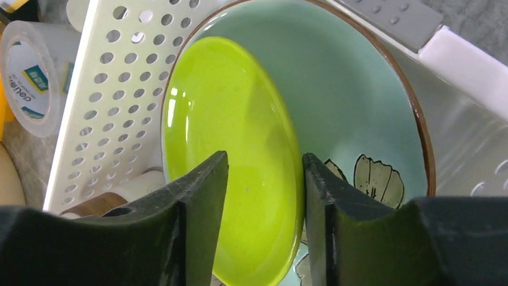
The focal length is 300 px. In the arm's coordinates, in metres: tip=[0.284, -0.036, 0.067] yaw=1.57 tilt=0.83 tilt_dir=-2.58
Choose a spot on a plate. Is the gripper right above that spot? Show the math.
Plate: pixel (333, 70)
Spot straight below the gripper: (274, 152)
Error right in the picture ≈ 0.025 m
Error up in the picture ≈ 0.043 m
Picture right, in the arm's axes = (cos(yaw), sin(yaw)) = (cos(1.57), sin(1.57)) = (0.001, 1.000)
Picture up, in the arm's axes = (-sin(yaw), cos(yaw)) = (-1.000, 0.001)
Move = error right × picture right + error up × picture up = 0.025 × (0.001, 1.000) + 0.043 × (-1.000, 0.001) = (-0.043, 0.025) m
Target = tip + move = (0.284, -0.036) + (-0.043, 0.025) = (0.241, -0.011) m
Distance to move = √((-0.043)² + 0.025²) = 0.050 m
Lined up (within 0.02 m)? 0.050 ≥ 0.02, so no
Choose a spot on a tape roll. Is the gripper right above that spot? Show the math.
Tape roll: pixel (37, 51)
Spot straight below the gripper: (274, 152)
Error right in the picture ≈ -0.240 m
Error up in the picture ≈ 0.057 m
Picture right, in the arm's axes = (cos(yaw), sin(yaw)) = (cos(1.57), sin(1.57)) = (0.001, 1.000)
Picture up, in the arm's axes = (-sin(yaw), cos(yaw)) = (-1.000, 0.001)
Move = error right × picture right + error up × picture up = -0.240 × (0.001, 1.000) + 0.057 × (-1.000, 0.001) = (-0.057, -0.240) m
Target = tip + move = (0.284, -0.036) + (-0.057, -0.240) = (0.227, -0.276) m
Distance to move = √((-0.057)² + (-0.240)²) = 0.247 m
Lined up (within 0.02 m)? 0.247 ≥ 0.02, so no
